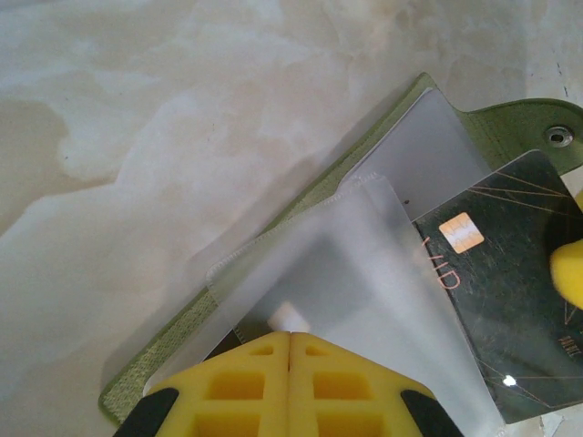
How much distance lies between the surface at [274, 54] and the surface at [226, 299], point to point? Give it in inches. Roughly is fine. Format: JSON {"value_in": 3}
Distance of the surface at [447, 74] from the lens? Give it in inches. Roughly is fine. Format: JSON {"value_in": 6}
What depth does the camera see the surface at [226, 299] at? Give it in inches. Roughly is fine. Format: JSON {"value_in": 4}
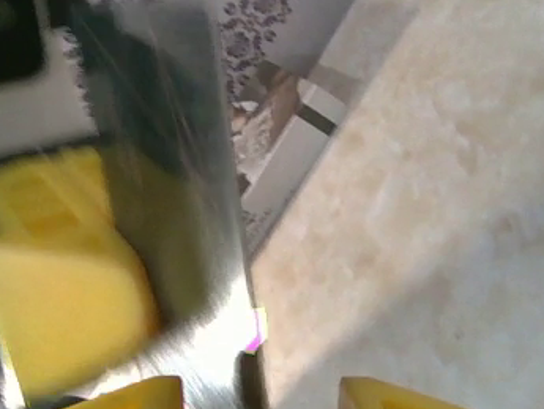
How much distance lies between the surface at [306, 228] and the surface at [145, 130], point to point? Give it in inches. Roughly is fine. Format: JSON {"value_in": 17}
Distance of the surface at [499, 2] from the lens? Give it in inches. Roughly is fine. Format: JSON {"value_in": 18}
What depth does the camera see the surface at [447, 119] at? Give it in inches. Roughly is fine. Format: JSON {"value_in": 17}
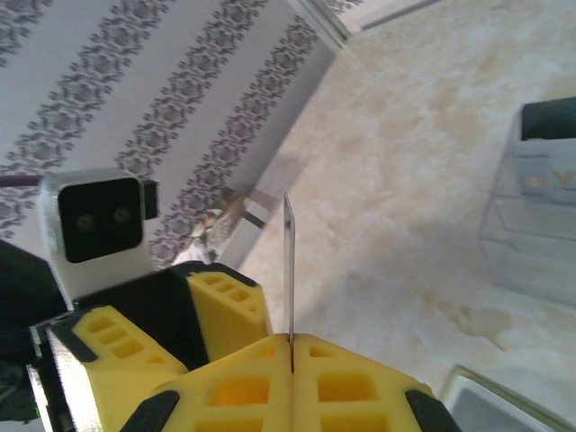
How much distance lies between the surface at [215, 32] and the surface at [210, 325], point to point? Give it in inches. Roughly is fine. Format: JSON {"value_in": 26}
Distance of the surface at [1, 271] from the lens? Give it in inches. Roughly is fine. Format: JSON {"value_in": 8}
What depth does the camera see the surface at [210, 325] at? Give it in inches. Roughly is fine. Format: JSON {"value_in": 7}
